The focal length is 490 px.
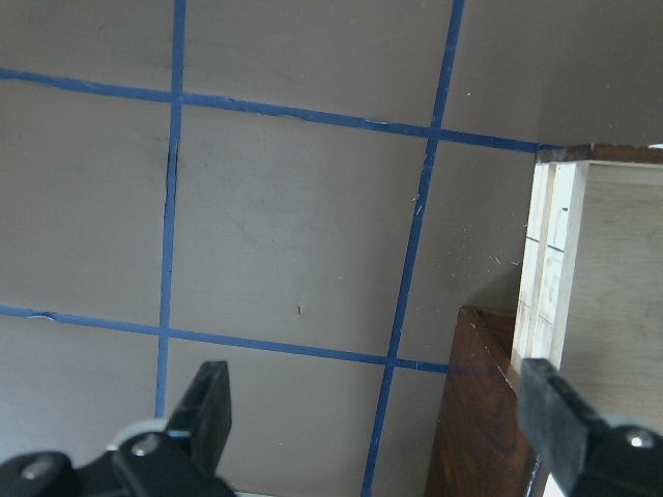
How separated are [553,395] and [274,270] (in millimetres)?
381

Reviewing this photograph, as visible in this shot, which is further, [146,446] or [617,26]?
[617,26]

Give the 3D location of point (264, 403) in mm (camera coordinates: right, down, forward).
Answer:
(-80, 168, 520)

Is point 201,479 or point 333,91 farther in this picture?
point 333,91

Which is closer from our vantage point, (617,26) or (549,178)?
(549,178)

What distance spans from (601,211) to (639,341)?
0.103 metres

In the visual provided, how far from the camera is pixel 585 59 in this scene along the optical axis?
42.9cm

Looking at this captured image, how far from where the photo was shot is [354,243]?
1.555 ft

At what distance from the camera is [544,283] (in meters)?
0.330

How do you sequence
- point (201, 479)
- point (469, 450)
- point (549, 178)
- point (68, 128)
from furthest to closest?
point (68, 128), point (469, 450), point (549, 178), point (201, 479)

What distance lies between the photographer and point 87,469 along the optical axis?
0.326 ft

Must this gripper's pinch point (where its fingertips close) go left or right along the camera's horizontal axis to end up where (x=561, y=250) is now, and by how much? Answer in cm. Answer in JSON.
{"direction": "right", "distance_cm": 13.0}

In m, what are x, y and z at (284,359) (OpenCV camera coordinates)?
(-0.058, 0.118, 0.506)

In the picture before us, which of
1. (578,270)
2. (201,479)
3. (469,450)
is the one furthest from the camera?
(469,450)

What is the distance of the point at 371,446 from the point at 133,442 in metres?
0.478

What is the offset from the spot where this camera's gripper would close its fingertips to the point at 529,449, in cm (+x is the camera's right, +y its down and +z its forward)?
(11.2, 9.3, 15.4)

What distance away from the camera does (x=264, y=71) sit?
17.10 inches

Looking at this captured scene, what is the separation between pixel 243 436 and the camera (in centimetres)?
53.0

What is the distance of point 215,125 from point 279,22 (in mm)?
107

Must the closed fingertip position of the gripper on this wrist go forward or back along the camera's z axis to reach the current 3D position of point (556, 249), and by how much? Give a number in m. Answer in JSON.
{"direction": "forward", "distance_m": 0.155}

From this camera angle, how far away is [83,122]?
447 millimetres

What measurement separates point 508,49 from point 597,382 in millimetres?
288

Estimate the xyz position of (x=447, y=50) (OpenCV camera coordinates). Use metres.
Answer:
(0.095, -0.174, 0.428)

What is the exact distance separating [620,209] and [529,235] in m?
0.064

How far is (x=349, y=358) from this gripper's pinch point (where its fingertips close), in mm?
355

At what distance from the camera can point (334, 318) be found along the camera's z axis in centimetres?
49.4

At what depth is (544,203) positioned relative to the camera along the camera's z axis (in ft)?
1.103
